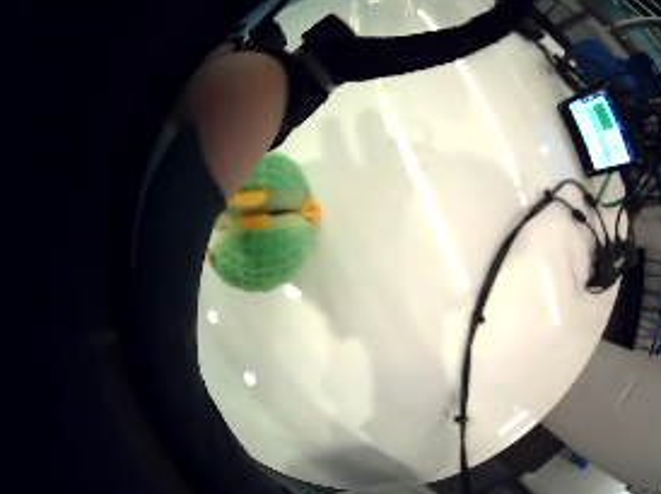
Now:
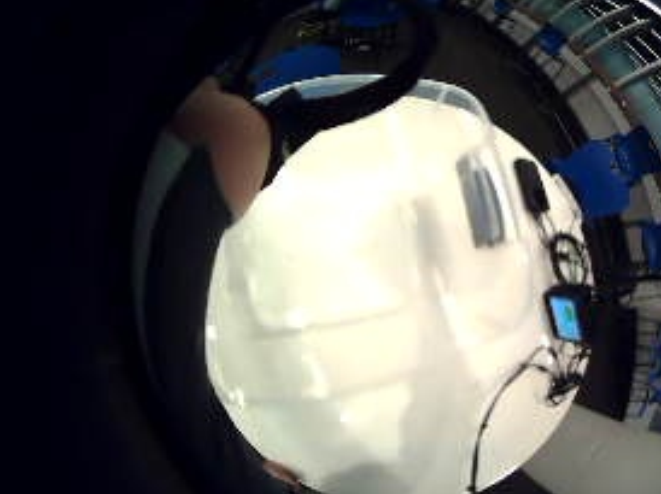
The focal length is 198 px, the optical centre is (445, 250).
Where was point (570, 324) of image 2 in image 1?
[609, 133]
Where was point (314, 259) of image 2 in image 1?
out of view
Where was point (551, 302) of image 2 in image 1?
[571, 111]
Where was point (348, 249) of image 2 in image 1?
out of view
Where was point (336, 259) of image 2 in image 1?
out of view
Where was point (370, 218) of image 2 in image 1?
out of view
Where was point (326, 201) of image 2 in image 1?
out of view
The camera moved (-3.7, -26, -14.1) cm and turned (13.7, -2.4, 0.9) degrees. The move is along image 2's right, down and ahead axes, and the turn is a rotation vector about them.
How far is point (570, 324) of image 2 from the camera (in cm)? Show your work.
Same point in image 1: (609, 133)
Lens distortion: too large to triangulate
Estimated depth ≈ 32.6 cm
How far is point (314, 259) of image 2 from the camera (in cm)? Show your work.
Same point in image 1: out of view, so can't triangulate
Estimated depth ≈ 23.5 cm
